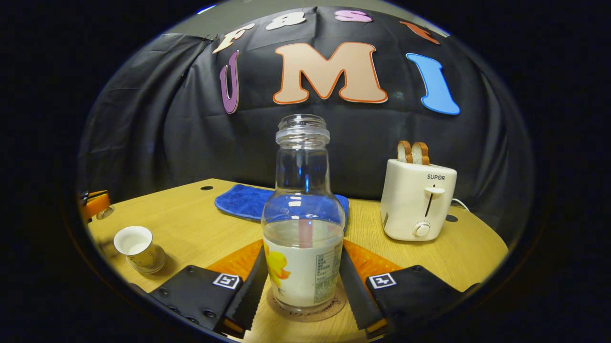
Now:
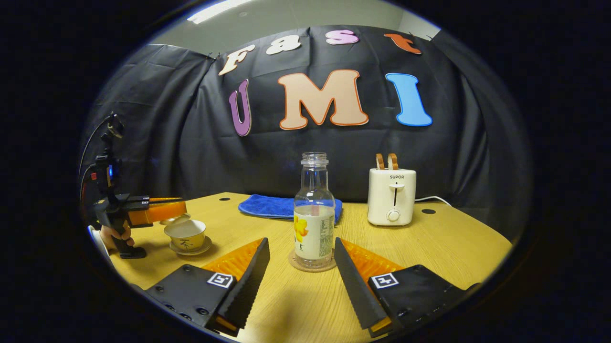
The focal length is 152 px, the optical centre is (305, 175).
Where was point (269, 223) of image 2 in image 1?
[249, 228]
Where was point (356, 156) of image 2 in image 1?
[370, 141]
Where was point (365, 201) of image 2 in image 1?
[377, 199]
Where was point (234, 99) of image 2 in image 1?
[224, 74]
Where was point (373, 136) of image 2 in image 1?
[393, 118]
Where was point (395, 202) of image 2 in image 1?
[427, 212]
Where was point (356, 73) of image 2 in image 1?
[371, 47]
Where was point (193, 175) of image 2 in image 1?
[177, 160]
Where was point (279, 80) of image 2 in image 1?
[277, 50]
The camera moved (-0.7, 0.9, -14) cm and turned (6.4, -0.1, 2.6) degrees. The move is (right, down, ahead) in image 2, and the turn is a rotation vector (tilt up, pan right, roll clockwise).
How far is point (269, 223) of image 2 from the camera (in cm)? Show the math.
Match in image 1: (249, 228)
Lens distortion: too large to triangulate
Estimated depth ≈ 41.0 cm
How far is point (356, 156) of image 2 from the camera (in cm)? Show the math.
Match in image 1: (370, 141)
Lens distortion: too large to triangulate
Estimated depth ≈ 56.9 cm
